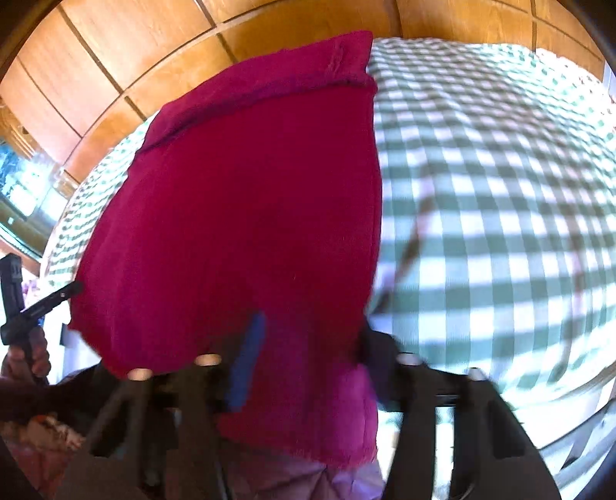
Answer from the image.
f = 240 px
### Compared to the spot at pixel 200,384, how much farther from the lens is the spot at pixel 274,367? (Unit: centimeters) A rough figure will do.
6 cm

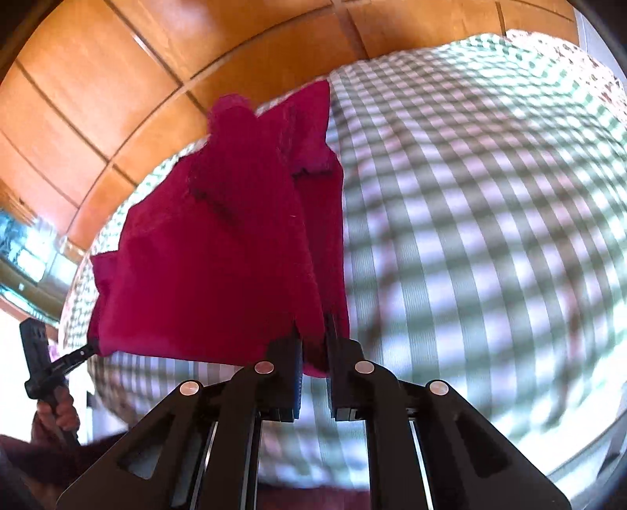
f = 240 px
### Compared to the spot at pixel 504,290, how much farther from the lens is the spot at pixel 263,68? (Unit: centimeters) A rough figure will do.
29 cm

